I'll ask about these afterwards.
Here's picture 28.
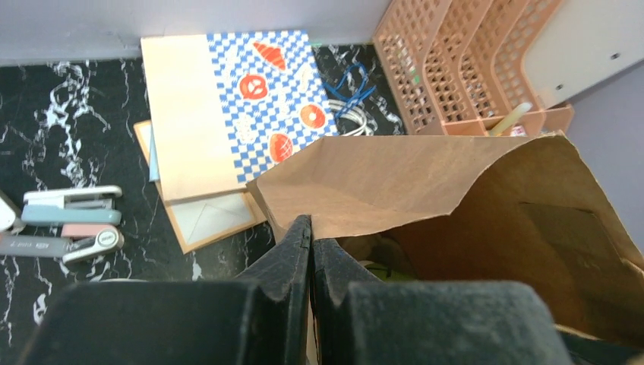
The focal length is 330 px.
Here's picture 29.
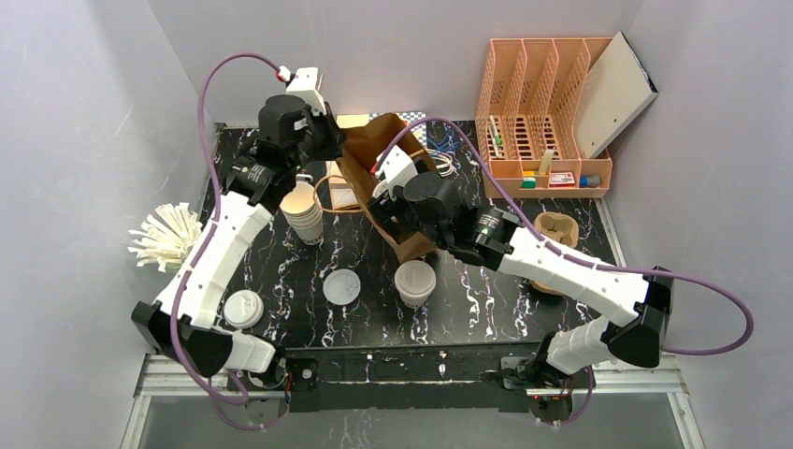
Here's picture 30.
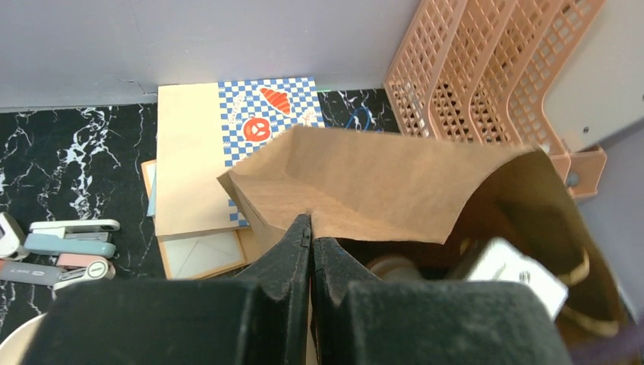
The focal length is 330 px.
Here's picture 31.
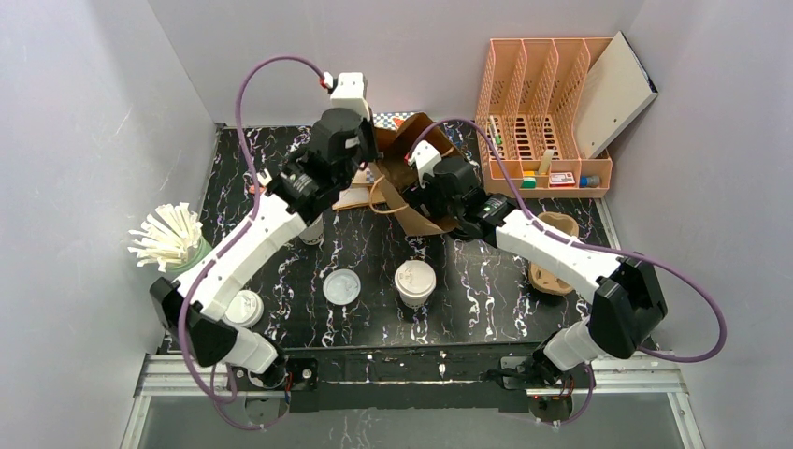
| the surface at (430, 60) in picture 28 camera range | 0.664 m |
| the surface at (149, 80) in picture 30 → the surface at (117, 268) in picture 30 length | 0.313 m |
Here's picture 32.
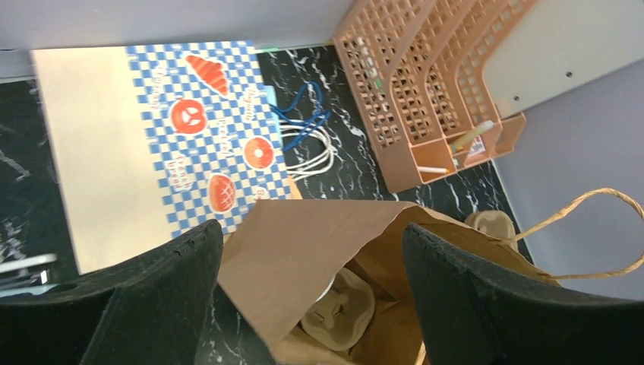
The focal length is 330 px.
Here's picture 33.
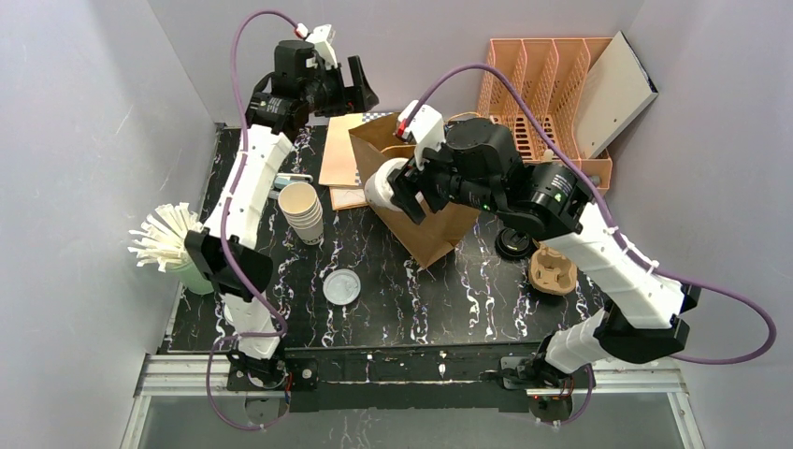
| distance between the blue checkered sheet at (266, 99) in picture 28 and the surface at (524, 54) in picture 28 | 0.518 m |
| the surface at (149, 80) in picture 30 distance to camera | 0.556 m |
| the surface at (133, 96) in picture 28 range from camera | 0.502 m |
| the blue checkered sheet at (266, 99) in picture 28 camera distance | 0.537 m |
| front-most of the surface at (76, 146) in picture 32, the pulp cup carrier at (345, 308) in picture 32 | The surface at (76, 146) in picture 32 |
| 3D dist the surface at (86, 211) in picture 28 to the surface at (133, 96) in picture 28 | 0.194 m |
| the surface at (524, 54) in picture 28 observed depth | 0.642 m |
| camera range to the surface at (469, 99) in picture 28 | 0.579 m |
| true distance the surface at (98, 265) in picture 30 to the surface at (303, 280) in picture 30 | 0.443 m |
